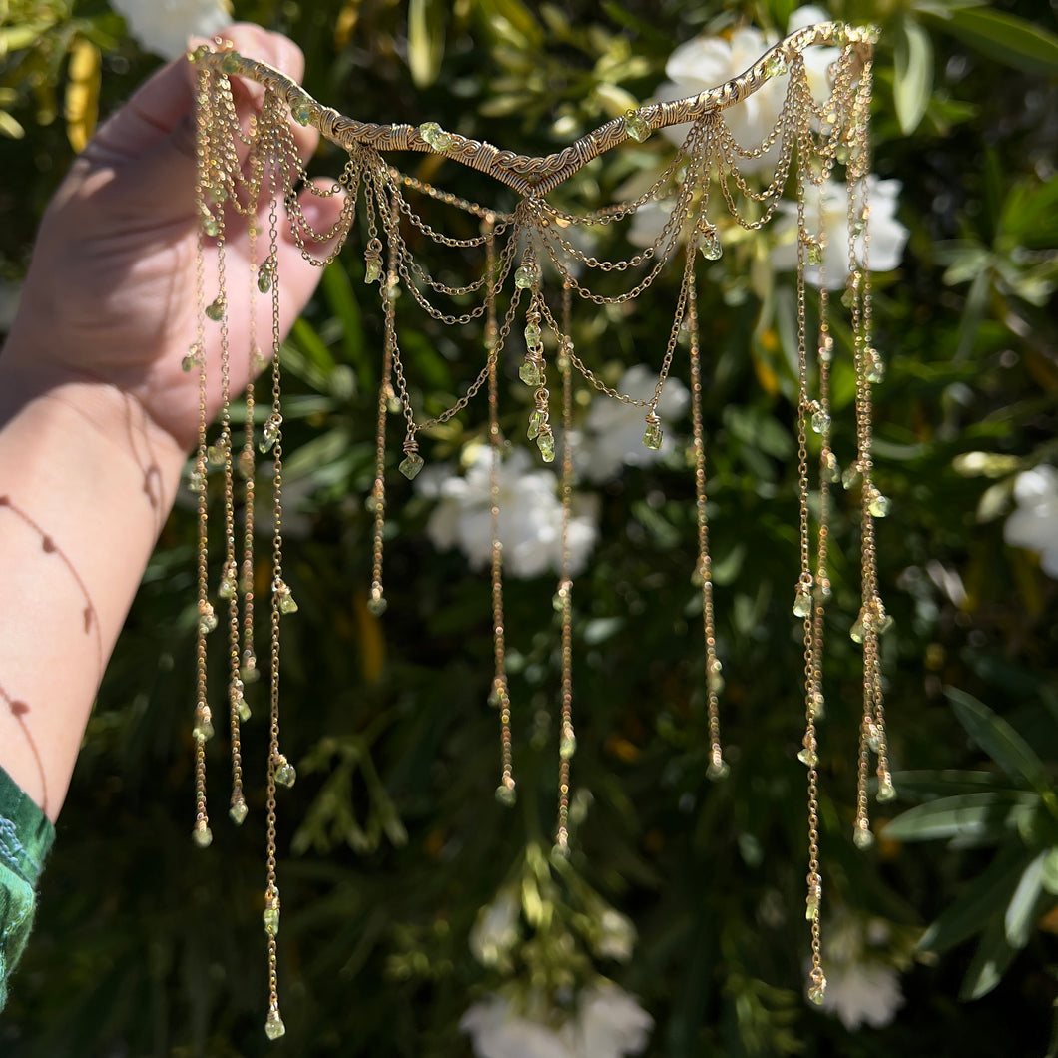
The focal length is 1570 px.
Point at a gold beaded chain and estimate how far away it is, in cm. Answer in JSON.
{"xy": [532, 311], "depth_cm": 45.4}
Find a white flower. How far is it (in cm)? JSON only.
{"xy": [515, 515], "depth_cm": 55.7}
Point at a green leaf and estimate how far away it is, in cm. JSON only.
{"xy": [964, 816], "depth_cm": 53.0}
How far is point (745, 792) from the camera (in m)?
0.604
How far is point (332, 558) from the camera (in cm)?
65.5
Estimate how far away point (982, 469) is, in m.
0.569
